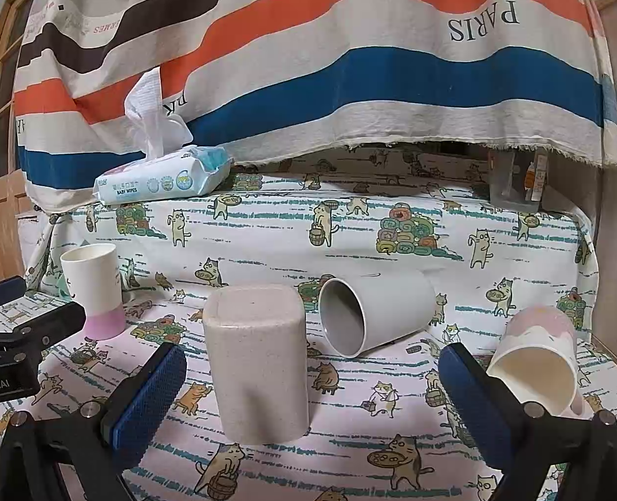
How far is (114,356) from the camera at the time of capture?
27.1 cm

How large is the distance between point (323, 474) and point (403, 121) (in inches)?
12.98

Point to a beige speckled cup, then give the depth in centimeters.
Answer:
[256,361], 17.0 centimeters

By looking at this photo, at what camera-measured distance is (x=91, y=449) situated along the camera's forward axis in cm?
4.8

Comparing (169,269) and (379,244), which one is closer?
(379,244)

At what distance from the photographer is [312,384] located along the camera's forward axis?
10.16 inches

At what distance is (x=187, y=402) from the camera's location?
224 mm

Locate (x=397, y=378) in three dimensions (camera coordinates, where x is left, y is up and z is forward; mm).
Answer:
(-84, -120, 258)

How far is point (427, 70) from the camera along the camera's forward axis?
286 millimetres

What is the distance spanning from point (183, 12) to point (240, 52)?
16.2cm

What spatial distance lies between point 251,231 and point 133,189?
19.3 cm

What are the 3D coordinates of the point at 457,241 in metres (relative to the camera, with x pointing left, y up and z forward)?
(-0.179, 0.012, 0.334)

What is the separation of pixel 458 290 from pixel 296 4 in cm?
43.9

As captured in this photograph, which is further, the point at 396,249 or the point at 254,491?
the point at 396,249

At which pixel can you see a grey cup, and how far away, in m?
(372,315), 0.267 m

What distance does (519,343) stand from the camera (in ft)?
0.588

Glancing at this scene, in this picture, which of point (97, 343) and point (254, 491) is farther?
point (97, 343)

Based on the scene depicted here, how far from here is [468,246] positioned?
334 millimetres

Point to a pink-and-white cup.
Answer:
(541,360)

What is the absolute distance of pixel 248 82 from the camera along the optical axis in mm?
376
